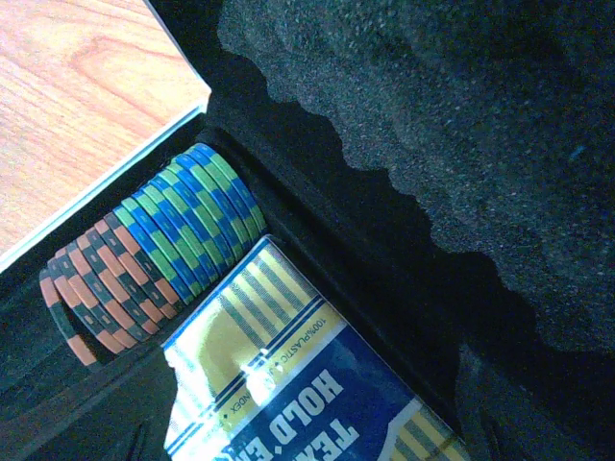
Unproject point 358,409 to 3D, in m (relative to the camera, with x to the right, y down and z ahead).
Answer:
(0.012, 0.042, 0.088)

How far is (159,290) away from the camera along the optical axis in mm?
99

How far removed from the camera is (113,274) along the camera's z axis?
96 mm

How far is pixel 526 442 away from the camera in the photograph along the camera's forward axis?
0.065 m

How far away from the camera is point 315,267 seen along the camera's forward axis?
9.8 cm

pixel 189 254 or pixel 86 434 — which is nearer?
pixel 86 434

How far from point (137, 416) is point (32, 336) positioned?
8.8 cm

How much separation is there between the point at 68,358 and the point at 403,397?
11.7cm

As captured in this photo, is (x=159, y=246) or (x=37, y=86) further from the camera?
(x=37, y=86)

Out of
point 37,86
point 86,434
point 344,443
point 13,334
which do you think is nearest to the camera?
point 86,434

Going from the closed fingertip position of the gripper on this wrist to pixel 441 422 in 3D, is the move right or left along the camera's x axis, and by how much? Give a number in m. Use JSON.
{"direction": "right", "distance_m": 0.030}

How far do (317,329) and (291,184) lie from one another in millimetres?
37

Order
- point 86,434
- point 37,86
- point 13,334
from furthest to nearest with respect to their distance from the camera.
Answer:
point 37,86, point 13,334, point 86,434

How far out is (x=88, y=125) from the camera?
174mm

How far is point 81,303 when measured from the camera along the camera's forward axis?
0.096 meters

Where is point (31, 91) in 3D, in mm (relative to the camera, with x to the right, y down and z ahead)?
(-136, -68, 183)

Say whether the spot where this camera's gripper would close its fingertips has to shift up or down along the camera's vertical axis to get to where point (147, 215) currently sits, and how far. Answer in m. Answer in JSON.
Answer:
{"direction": "up", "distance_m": 0.038}

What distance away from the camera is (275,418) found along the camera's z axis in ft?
0.292

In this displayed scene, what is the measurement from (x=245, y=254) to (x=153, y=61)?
13.1 cm

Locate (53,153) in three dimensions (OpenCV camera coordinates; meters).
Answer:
(-0.117, -0.035, 0.171)

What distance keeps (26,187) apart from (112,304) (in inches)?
4.33

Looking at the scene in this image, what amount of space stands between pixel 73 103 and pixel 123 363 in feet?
0.514

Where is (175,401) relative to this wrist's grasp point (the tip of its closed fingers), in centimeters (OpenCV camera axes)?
(-3.6, 1.2, 0.4)

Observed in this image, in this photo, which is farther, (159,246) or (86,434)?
(159,246)

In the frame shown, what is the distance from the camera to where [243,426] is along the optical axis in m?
0.090

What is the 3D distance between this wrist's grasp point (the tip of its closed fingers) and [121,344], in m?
0.051

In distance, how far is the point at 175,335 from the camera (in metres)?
0.100
